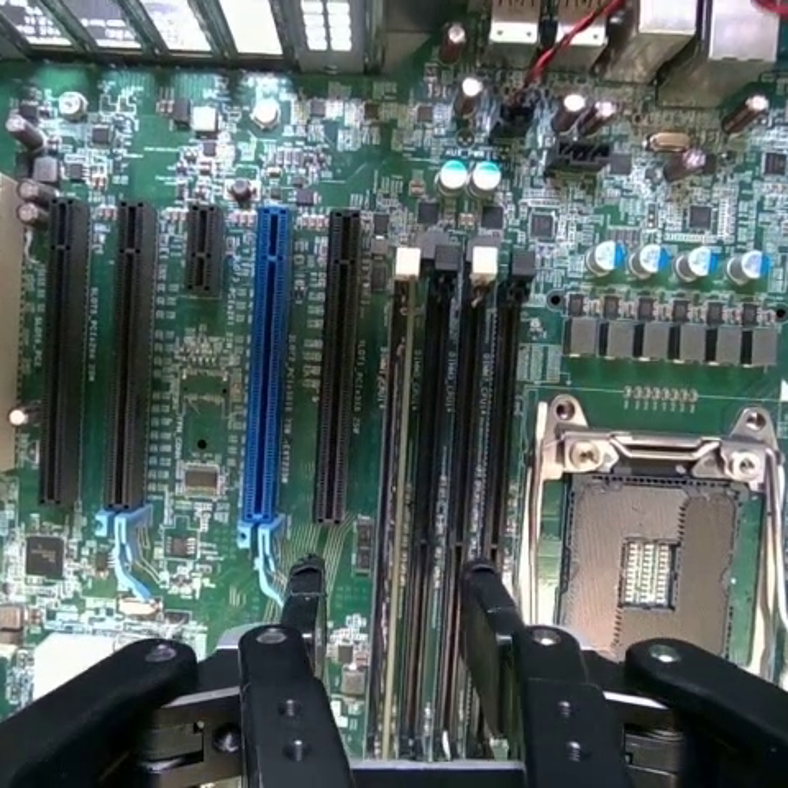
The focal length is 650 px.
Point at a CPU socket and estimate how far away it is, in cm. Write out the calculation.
Position in the image: (655, 557)
Edges: (521, 530), (782, 546)
Apparent span = sqrt((782 - 521)^2 + (546 - 530)^2) = 261 px
True span ≈ 7.5 cm
Depth = focal length * true span / apparent span = 650 * 7.5 / 261 = 18.7 cm
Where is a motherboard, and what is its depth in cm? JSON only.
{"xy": [196, 378], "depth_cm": 19.4}
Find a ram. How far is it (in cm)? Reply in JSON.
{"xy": [396, 493], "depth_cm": 19.0}
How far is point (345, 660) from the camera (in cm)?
19.5
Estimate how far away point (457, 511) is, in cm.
18.9
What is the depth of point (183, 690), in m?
0.095
